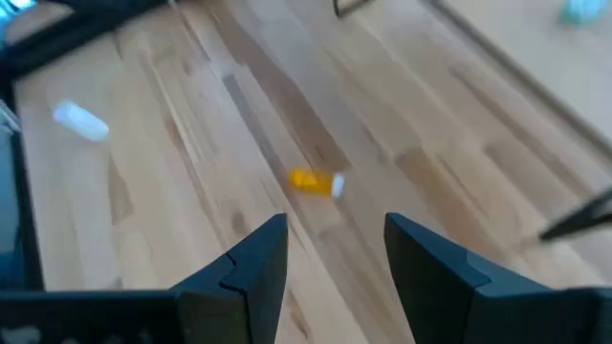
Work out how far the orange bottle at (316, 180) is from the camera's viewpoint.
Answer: 14.5 inches
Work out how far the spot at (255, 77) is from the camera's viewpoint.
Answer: 17.8 inches
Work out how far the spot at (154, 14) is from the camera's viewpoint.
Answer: 21.4 inches
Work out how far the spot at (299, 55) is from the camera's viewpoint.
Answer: 17.9 inches
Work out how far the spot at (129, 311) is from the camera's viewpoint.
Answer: 1.4 inches
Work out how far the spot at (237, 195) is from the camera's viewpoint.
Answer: 15.2 inches
